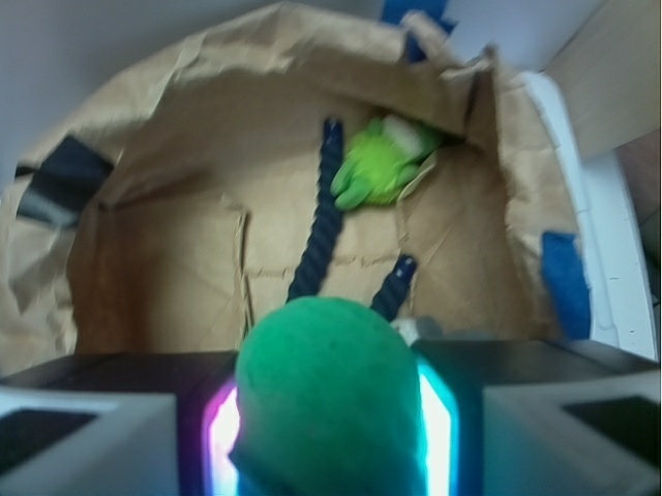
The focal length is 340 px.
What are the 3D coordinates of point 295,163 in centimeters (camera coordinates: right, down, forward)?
(-1.3, -6.0, 22.9)

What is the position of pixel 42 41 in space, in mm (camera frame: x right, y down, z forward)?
(-138, -107, 154)

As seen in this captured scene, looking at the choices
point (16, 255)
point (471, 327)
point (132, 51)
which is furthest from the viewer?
point (471, 327)

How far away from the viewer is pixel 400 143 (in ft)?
0.65

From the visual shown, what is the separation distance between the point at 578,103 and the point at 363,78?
15.9 cm

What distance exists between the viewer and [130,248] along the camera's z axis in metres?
0.23

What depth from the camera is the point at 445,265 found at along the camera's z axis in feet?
0.72

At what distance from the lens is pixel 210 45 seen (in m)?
0.14

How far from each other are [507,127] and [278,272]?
15.1 cm

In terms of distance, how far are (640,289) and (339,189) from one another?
230mm

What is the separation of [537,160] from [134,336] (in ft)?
0.80

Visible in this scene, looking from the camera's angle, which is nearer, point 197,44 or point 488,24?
point 197,44

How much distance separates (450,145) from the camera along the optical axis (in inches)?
8.40

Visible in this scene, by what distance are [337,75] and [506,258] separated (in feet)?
0.49

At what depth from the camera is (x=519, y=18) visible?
192 millimetres

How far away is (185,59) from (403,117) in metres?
0.12

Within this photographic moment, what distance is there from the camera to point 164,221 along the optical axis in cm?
22.7

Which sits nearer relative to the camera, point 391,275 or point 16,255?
point 16,255

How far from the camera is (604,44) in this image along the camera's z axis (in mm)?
178

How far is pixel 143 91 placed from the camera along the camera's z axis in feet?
0.45

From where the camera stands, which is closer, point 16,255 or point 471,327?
point 16,255

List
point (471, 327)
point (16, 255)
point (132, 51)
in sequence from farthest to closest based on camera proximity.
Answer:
point (471, 327)
point (132, 51)
point (16, 255)

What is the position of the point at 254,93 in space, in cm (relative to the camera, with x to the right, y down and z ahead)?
(-3.4, -9.2, 19.3)
